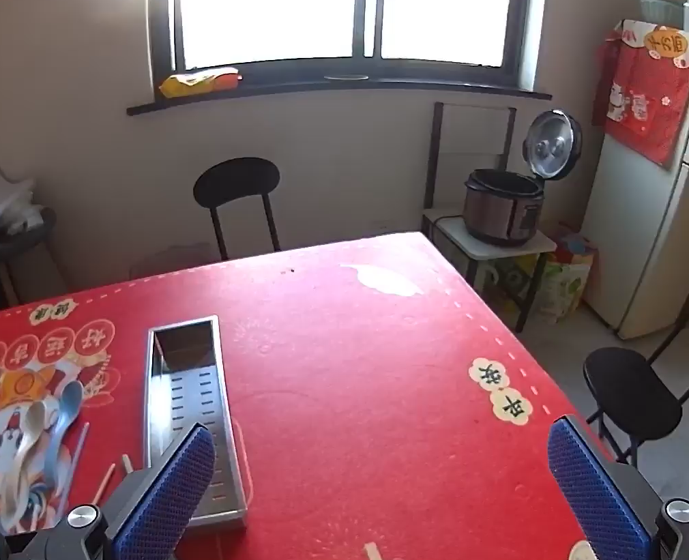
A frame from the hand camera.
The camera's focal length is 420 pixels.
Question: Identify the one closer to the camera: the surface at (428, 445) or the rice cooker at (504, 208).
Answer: the surface at (428, 445)

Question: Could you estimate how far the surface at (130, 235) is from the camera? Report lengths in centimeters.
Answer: 131.6 cm

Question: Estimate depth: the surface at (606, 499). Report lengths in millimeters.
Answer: 72 mm

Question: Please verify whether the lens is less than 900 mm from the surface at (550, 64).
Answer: no

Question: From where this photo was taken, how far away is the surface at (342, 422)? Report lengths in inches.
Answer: 17.5 in

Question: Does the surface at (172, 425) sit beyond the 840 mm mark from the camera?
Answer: no

